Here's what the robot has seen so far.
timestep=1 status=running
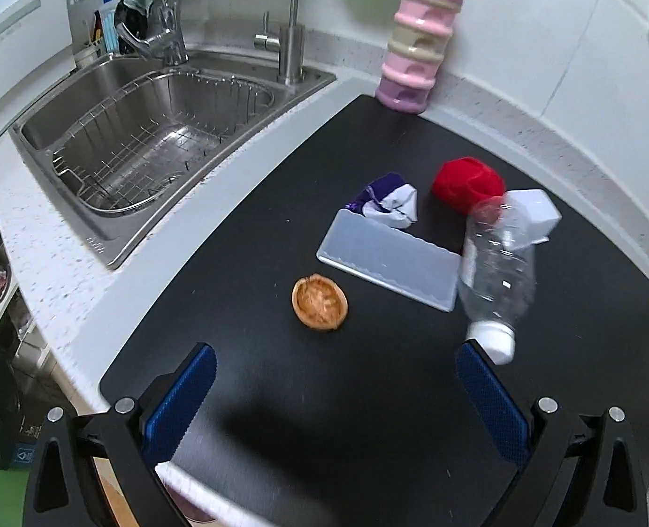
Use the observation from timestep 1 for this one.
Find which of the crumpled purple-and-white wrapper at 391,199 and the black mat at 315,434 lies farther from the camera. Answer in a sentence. Seen from the camera, of the crumpled purple-and-white wrapper at 391,199 and the black mat at 315,434 the further one is the crumpled purple-and-white wrapper.
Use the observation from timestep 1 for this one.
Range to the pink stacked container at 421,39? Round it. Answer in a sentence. From the lens, the pink stacked container at 421,39 is about 0.25m away.
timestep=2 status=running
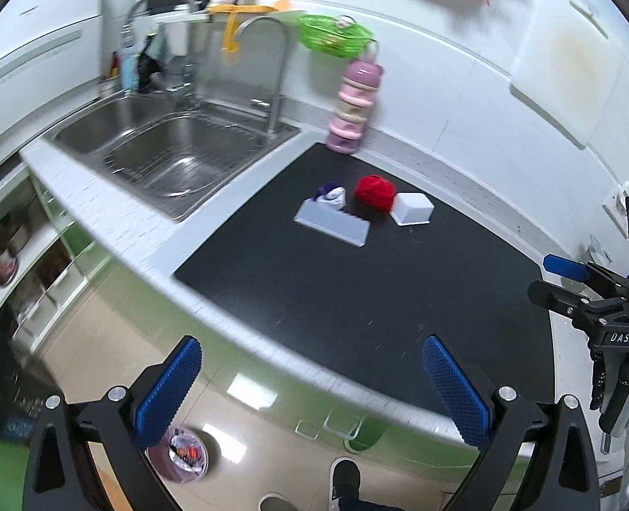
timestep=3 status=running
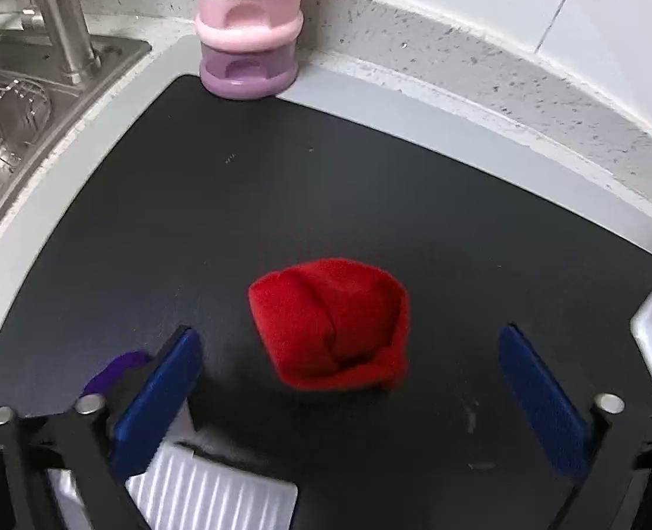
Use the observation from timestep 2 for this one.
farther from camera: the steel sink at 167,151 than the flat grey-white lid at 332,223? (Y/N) Y
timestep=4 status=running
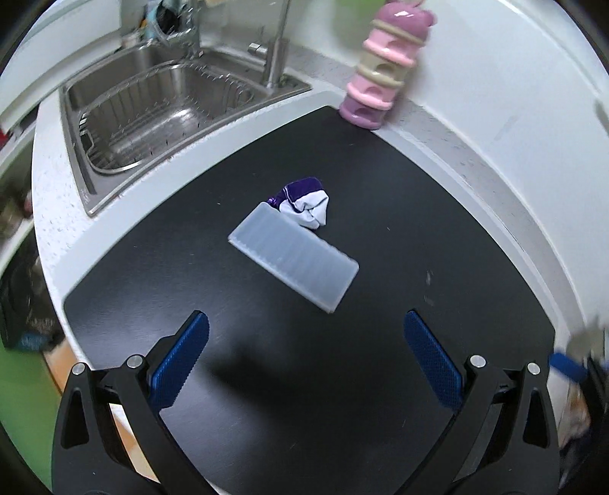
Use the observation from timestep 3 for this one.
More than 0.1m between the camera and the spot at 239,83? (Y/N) Y
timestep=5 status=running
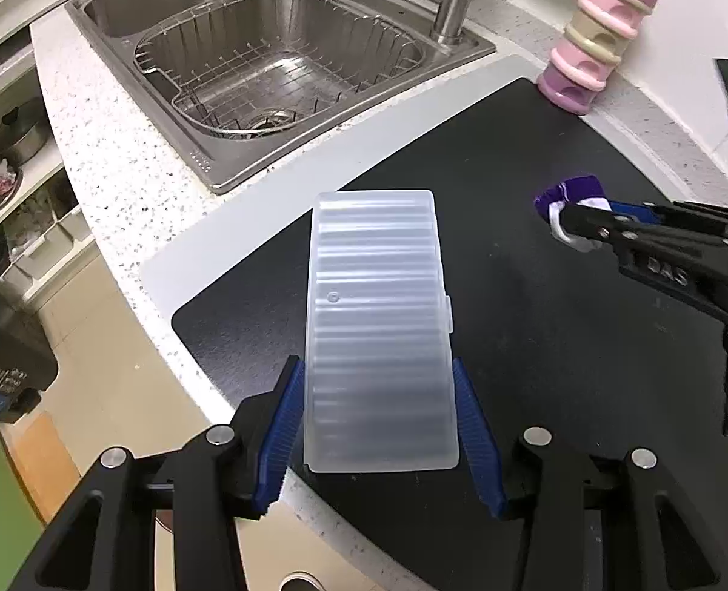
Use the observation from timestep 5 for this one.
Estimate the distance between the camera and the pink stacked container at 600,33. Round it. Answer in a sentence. The image puts the pink stacked container at 600,33 at a depth of 0.25m.
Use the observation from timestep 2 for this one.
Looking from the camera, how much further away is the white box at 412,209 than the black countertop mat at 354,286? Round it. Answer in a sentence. From the camera, the white box at 412,209 is more distant than the black countertop mat at 354,286 by 0.09m.
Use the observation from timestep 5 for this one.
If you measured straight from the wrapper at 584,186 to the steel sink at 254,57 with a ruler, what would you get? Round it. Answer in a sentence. A string stretched from the wrapper at 584,186 to the steel sink at 254,57 would measure 0.53m.
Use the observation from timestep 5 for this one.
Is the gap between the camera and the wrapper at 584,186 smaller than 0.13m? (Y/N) N
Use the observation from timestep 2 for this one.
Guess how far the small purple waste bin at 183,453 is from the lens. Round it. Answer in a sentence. Along the camera's viewing axis, the small purple waste bin at 183,453 is 0.68m out.
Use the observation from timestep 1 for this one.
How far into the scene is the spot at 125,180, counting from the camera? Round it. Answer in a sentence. The spot at 125,180 has a depth from the camera of 0.43m.
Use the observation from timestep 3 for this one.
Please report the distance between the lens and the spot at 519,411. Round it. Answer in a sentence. In camera coordinates, the spot at 519,411 has a depth of 0.16m.
